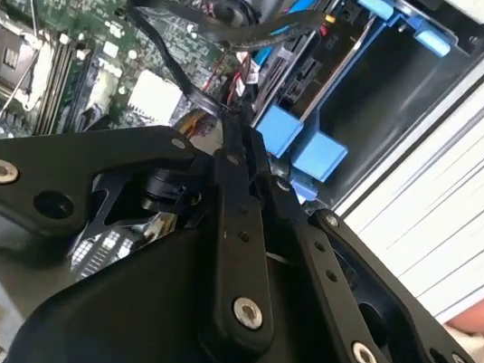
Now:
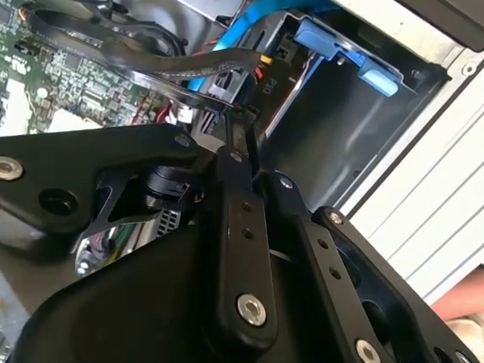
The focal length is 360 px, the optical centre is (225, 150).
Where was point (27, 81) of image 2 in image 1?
[121, 43]
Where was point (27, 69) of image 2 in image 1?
[122, 33]
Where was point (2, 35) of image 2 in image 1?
[105, 3]
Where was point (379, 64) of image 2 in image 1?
[435, 27]
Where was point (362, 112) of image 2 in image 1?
[419, 78]
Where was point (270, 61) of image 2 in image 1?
[334, 20]
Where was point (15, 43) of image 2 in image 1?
[115, 10]
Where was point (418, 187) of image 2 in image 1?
[480, 172]
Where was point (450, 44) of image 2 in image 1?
out of view
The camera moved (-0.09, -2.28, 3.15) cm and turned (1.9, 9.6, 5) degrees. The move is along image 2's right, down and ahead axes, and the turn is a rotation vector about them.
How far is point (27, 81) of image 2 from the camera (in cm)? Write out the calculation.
Match in image 1: (121, 43)
Lens distortion: small
With the camera's turn undone = (121, 43) rotated by (-1.9, -9.6, -5) degrees = (44, 62)
Shift in y = 62 - 81 = -19 px
Pixels from centre = 62 - 150 = -88 px
Depth = (focal length · move down - pixels from centre · move ahead) / shift = (360 · (-2.28) - (-88) · 3.15) / (-19) = (-820.8 - (-277.2)) / (-19) = -543.6 / (-19) = 28.6 cm
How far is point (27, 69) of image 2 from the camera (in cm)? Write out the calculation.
Match in image 1: (122, 33)
Lens distortion: small
With the camera's turn undone = (122, 33) rotated by (-1.9, -9.6, -5) degrees = (44, 51)
Shift in y = 51 - 69 = -18 px
Pixels from centre = 51 - 150 = -99 px
Depth = (focal length · move down - pixels from centre · move ahead) / shift = (360 · (-2.28) - (-99) · 3.15) / (-18) = (-820.8 - (-311.85)) / (-18) = -508.95 / (-18) = 28.3 cm
